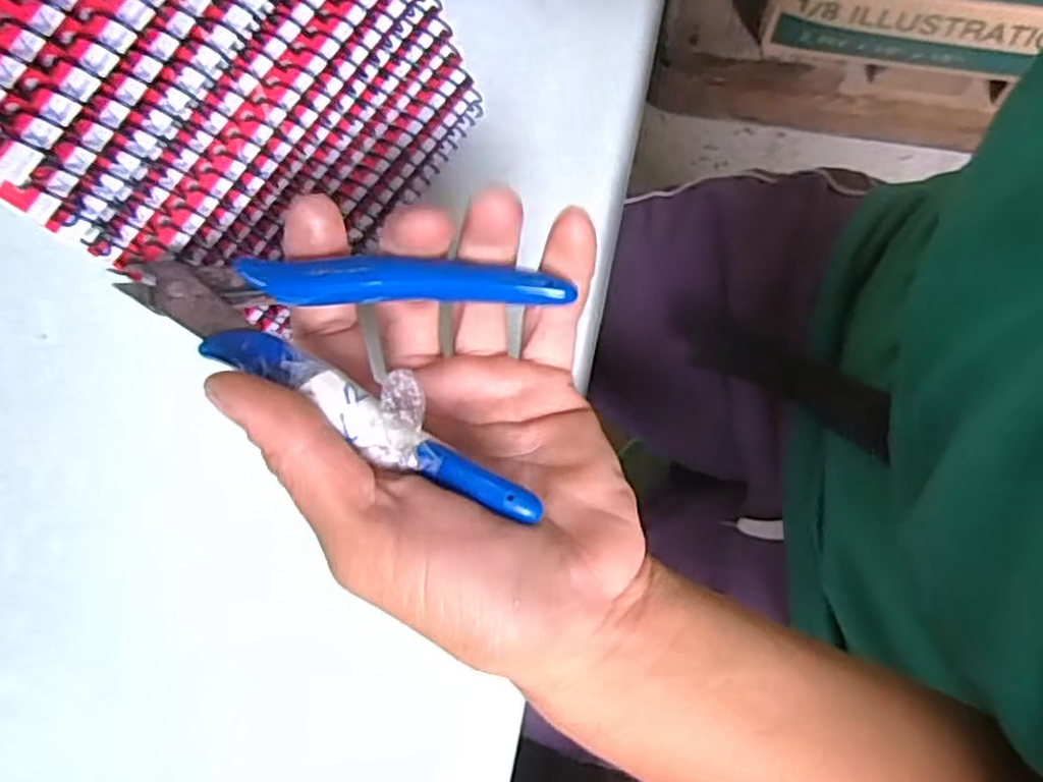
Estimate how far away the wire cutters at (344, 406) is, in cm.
19.7
